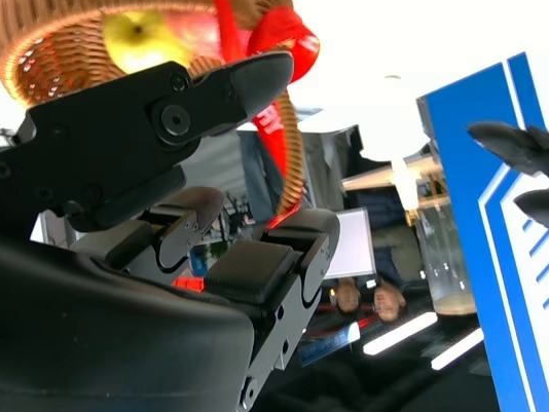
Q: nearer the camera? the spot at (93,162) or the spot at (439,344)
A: The spot at (93,162).
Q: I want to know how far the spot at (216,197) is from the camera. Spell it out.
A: Fifteen centimetres.
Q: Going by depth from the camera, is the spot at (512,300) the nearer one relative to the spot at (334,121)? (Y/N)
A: N.
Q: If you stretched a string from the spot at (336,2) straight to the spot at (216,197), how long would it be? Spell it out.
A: Twenty-eight centimetres.
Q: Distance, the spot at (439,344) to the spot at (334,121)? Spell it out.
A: Four hundred sixty-one centimetres.
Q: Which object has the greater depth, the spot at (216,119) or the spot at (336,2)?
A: The spot at (336,2).
